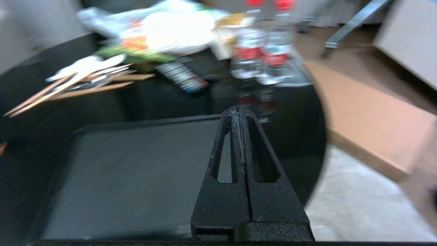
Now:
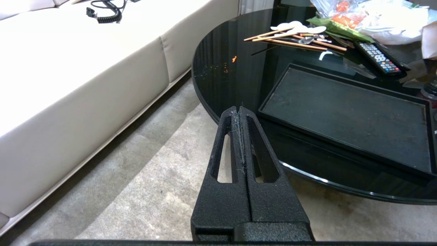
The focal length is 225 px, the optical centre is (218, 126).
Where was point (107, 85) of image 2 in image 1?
out of view
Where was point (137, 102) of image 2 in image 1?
hidden
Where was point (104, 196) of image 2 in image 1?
out of view
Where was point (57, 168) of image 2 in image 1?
out of view
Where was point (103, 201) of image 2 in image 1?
out of view
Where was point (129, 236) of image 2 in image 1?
out of view
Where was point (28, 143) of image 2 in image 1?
out of view
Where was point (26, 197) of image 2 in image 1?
out of view
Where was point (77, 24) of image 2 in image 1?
out of view
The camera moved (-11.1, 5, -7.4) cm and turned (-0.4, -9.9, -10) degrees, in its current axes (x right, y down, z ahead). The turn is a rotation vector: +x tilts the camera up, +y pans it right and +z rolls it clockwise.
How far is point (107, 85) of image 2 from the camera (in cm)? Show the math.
Same point in image 1: out of view, so can't triangulate
Depth by eye ≈ 81.3 cm
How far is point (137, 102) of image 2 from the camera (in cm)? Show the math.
Same point in image 1: hidden, so can't triangulate
Depth by eye ≈ 100.3 cm
